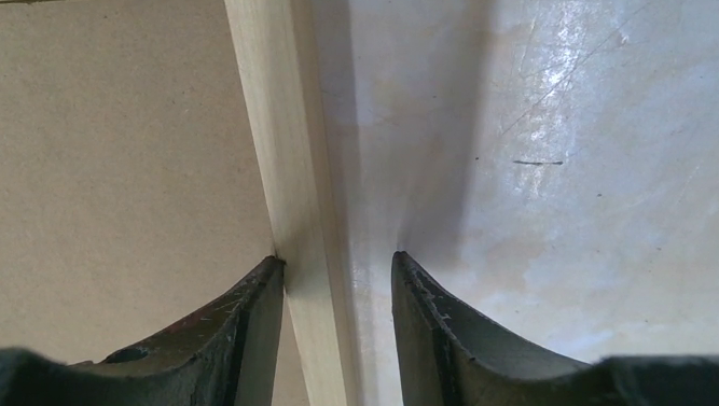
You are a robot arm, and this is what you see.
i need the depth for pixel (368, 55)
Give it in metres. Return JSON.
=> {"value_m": 0.116}
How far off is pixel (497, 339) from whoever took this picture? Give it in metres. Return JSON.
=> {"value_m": 0.081}
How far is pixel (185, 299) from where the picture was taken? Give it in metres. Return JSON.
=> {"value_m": 0.174}
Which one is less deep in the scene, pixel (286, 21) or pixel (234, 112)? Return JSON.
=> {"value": "pixel (286, 21)"}
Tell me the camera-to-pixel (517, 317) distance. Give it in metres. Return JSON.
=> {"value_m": 0.158}
